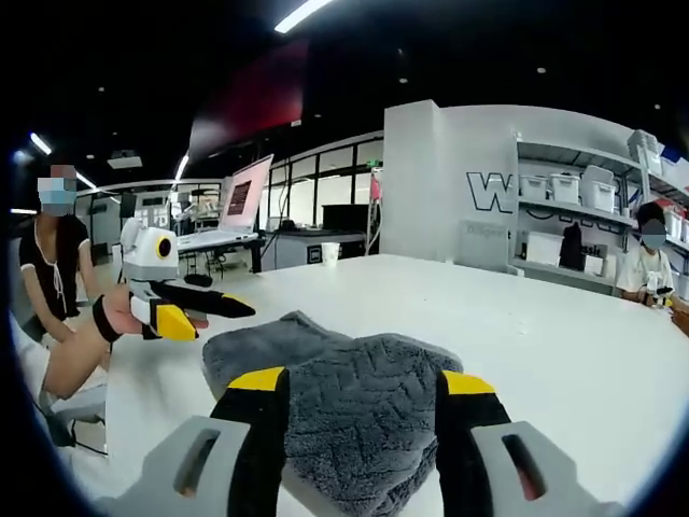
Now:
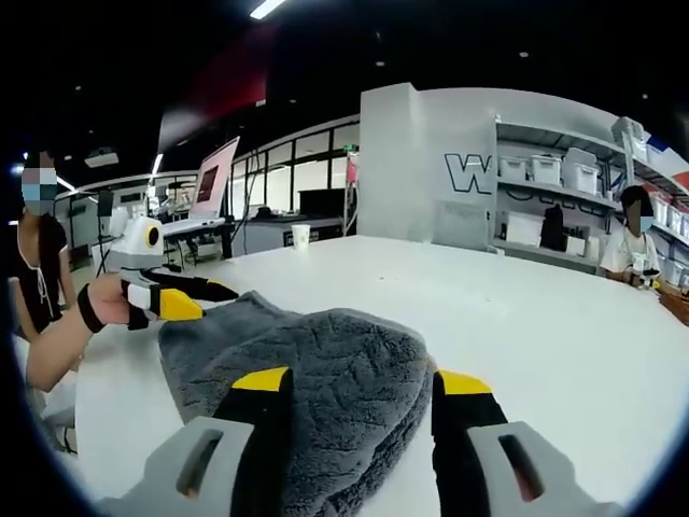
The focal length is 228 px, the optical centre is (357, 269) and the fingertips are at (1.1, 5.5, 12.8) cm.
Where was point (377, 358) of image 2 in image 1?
[424, 377]
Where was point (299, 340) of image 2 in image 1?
[356, 361]
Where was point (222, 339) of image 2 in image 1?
[272, 357]
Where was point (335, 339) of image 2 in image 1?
[388, 361]
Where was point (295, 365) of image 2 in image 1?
[354, 383]
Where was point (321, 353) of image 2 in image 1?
[376, 373]
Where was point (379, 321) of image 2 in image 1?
[424, 345]
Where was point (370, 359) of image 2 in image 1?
[419, 377]
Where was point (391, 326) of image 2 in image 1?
[435, 350]
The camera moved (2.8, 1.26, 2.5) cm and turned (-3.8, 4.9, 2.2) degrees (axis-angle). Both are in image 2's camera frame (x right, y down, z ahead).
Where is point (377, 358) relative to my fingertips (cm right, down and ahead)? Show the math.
Same point in image 1: (424, 377)
Lens distortion: too large to triangulate
Depth by eye: about 14.0 cm
Right of the camera: about 1.3 cm
Down from the camera: about 5.7 cm
From the fingertips = (right, down, depth) - fingertips = (1.3, 5.7, 14.0) - (1.1, 5.5, 12.8) = (0.2, 0.2, 1.2) cm
Would the fingertips close on that exact spot? maybe
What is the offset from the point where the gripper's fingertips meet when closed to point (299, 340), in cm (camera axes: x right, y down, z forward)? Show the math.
Same point in image 1: (356, 361)
Lens distortion: too large to triangulate
Depth by eye: about 15.6 cm
Right of the camera: about -4.2 cm
Down from the camera: about 5.2 cm
From the fingertips = (right, down, depth) - fingertips = (-4.2, 5.2, 15.6) - (1.1, 5.5, 12.8) = (-5.3, -0.3, 2.8) cm
Would the fingertips close on that exact spot? no
